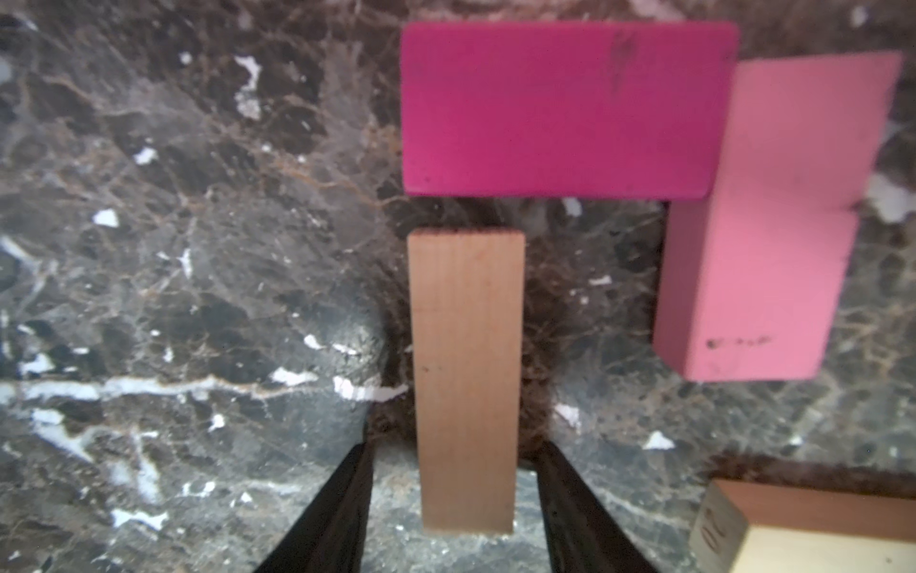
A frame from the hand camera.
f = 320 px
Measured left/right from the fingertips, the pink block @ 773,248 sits 7 cm right.
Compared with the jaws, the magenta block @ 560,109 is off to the right.
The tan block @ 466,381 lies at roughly 7 cm from the camera.
